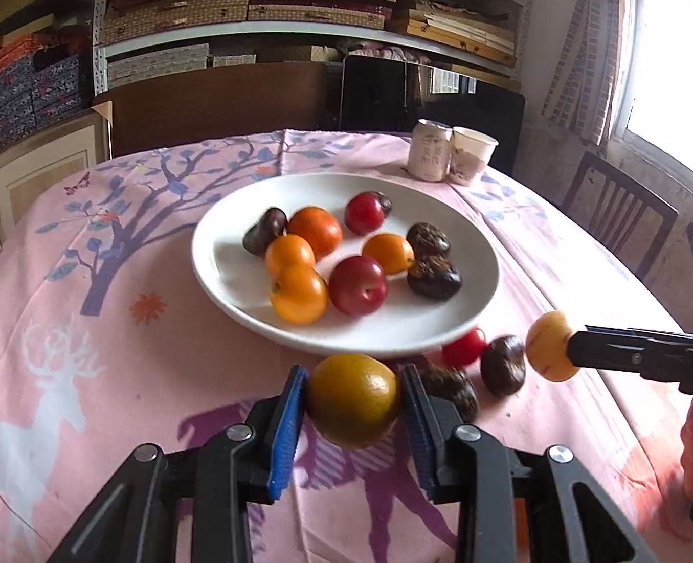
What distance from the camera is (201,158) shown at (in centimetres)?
44.8

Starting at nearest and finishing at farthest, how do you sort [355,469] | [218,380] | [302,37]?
[355,469] < [218,380] < [302,37]

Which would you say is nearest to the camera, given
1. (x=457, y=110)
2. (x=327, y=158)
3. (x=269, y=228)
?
(x=269, y=228)

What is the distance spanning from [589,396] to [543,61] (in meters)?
1.689

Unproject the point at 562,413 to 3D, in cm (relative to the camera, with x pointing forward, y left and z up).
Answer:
(17.1, -15.5, -9.3)

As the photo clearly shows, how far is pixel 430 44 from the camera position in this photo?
1.042 m

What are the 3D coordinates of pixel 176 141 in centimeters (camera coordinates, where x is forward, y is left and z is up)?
(93.6, 61.1, 51.0)

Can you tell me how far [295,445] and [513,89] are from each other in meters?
1.782

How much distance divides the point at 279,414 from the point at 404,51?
1530 mm

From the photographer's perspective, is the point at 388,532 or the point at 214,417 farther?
the point at 214,417

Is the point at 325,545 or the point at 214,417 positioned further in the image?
the point at 214,417

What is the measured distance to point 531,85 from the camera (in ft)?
3.856

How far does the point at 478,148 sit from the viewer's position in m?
0.415

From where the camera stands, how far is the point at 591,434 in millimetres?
154

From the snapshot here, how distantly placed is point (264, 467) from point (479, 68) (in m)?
1.706

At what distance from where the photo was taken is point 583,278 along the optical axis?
29.8 centimetres

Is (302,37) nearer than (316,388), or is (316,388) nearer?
(316,388)

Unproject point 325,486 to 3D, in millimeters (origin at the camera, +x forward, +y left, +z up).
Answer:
(135, 11, -104)

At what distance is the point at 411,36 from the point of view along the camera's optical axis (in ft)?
3.269

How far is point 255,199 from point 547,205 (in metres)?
0.446

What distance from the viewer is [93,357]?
6.60 inches

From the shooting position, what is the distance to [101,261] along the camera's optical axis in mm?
243

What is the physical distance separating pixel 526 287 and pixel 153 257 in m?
0.363
